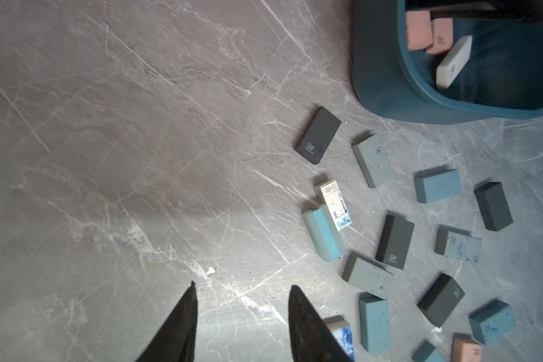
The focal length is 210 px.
Which side edge of the image does the dark eraser seen at <319, 132> fail to be nearer to than the pink eraser seen at <420, 36>, right or left?
1: left
2: right

2

From the camera's viewpoint, on which side of the dark eraser seen at <319, 132> is the pink eraser seen at <420, 36> not located: left or right?
1: right
2: left

2

With scissors working up from the picture's bottom, which of the pink eraser seen at <420, 36> or the white eraser seen at <328, 188> do they reach first?
1: the pink eraser
2: the white eraser

2

If the camera image were mistakenly flipped horizontally, would the white eraser seen at <328, 188> appear to the right or left of the gripper?
1: left
2: right

1

Swiping the white eraser seen at <328, 188> toward the gripper: left or right, from the camera's view?
1: left
2: right

1

